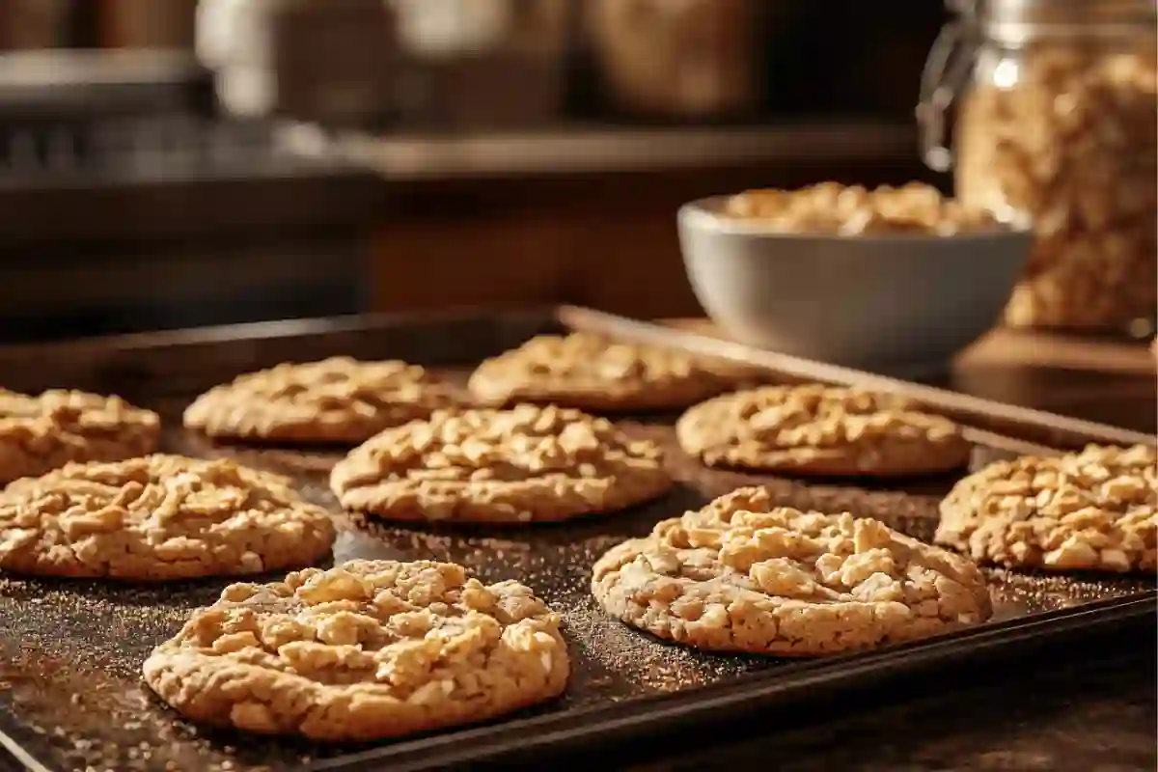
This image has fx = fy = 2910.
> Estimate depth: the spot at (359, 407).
875 millimeters or so.
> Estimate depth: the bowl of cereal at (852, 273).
919 millimeters or so.
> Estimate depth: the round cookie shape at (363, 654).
643 millimeters or so.
